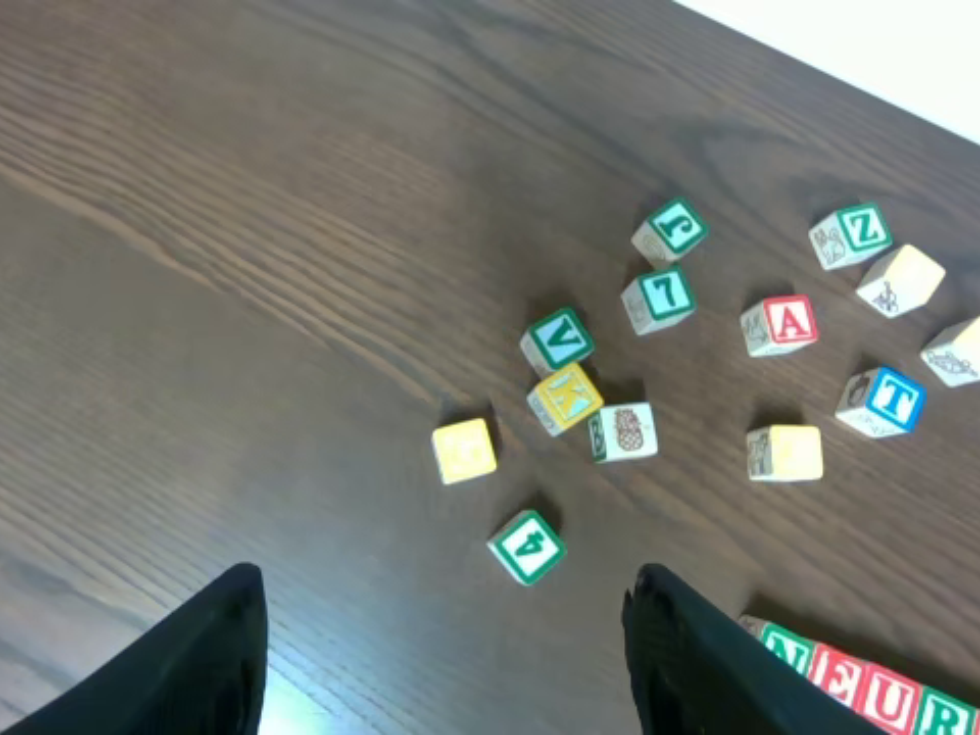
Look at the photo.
Horizontally, the block at (x=970, y=350) is offset from the gripper to the right.
Relative to my fingers, the yellow cube at (x=462, y=439) is on my right.
Projected onto the approach axis, the distance from the fingertips to the block at (x=970, y=350) comes to 11.6 inches.
The distance between the camera and the yellow cube at (x=462, y=439) comes out to 14.7 inches.
